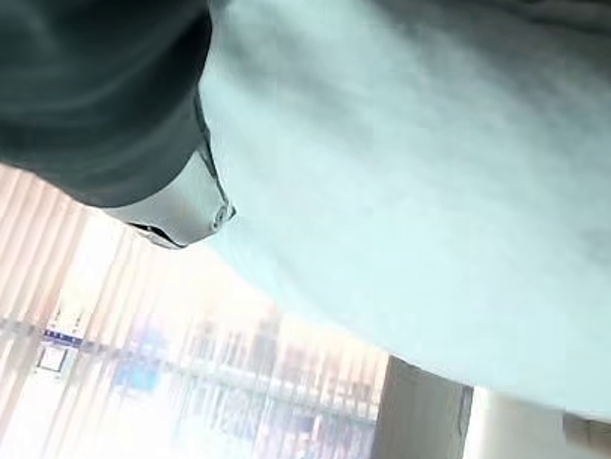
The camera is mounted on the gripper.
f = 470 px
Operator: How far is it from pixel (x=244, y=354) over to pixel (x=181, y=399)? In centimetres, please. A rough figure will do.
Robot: 26 cm
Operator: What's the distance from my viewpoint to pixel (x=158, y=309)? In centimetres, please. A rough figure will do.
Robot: 165 cm
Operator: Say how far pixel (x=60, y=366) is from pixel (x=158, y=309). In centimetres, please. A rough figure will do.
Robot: 37 cm
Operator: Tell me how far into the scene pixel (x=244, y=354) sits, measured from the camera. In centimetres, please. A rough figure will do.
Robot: 171 cm
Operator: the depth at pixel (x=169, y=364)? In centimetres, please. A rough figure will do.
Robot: 164 cm
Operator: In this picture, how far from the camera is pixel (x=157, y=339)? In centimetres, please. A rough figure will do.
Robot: 163 cm
